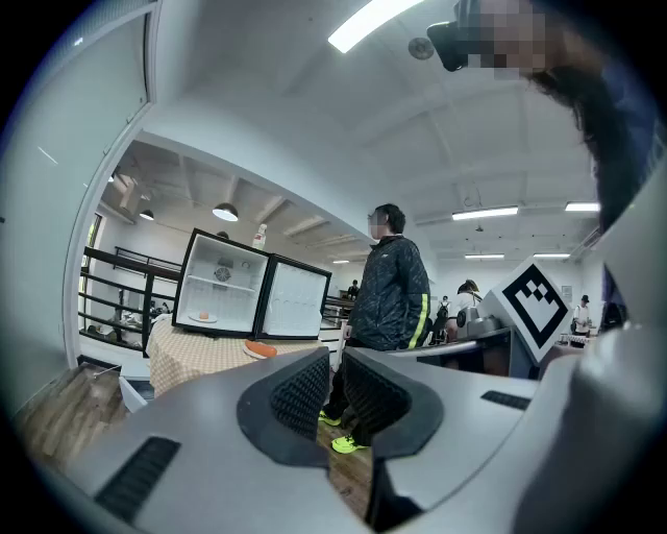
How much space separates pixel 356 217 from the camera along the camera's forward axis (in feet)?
8.201

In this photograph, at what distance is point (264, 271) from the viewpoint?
817 mm

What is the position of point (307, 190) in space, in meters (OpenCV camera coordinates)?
(-0.356, -1.014, 1.895)

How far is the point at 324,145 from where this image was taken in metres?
2.110

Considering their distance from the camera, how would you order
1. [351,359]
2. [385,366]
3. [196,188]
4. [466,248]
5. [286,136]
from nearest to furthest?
[385,366] → [351,359] → [286,136] → [196,188] → [466,248]

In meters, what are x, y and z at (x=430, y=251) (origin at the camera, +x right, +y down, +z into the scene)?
(3.311, -0.583, 4.965)

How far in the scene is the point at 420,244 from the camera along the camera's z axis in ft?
14.142

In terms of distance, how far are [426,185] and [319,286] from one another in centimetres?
330.5

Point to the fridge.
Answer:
(221,285)

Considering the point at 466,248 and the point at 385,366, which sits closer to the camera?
the point at 385,366

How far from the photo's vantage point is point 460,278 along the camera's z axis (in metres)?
4.759

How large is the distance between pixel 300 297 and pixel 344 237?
4237mm

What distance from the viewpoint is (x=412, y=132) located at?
190.4cm

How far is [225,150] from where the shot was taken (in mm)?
1226

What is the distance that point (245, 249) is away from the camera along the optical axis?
743 millimetres

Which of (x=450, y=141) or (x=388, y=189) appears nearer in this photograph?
(x=450, y=141)

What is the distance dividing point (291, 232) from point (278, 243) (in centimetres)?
60.4

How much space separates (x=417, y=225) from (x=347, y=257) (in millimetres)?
2473
